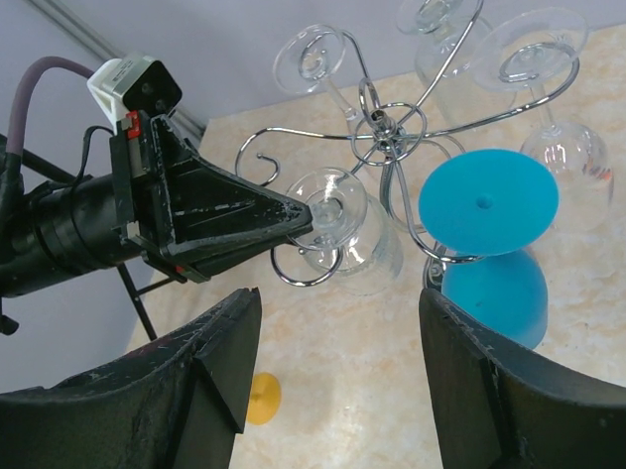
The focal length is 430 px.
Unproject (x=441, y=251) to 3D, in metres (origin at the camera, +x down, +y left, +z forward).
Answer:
(0.010, -0.073, 0.237)

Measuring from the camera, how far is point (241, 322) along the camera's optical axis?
124 mm

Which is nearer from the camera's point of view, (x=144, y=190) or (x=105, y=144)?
(x=144, y=190)

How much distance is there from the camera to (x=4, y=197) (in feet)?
0.813

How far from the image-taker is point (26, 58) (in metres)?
0.787

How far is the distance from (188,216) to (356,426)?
1.367 ft

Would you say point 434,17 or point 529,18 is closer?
point 529,18

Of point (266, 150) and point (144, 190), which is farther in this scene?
point (266, 150)

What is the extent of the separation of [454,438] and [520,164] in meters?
0.184

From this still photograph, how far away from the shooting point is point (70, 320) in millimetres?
837

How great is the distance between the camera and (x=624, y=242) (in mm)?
477

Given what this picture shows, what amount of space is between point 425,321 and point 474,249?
0.097 metres

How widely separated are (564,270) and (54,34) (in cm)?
94.5

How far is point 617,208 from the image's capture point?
19.53 inches

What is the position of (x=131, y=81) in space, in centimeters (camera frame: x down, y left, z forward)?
(-10.2, 12.1, 29.7)

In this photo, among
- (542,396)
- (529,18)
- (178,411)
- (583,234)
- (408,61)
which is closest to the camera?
(542,396)

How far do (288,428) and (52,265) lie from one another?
438 mm

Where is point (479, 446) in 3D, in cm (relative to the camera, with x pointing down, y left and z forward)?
(4.2, -3.3, 8.1)

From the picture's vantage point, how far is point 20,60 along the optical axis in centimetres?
77.9

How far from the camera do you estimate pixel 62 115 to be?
2.750ft

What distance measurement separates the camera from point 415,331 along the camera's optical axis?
569 millimetres

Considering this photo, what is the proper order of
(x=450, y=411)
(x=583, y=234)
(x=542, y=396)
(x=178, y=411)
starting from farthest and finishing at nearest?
(x=583, y=234), (x=450, y=411), (x=178, y=411), (x=542, y=396)

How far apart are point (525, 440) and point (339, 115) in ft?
2.665
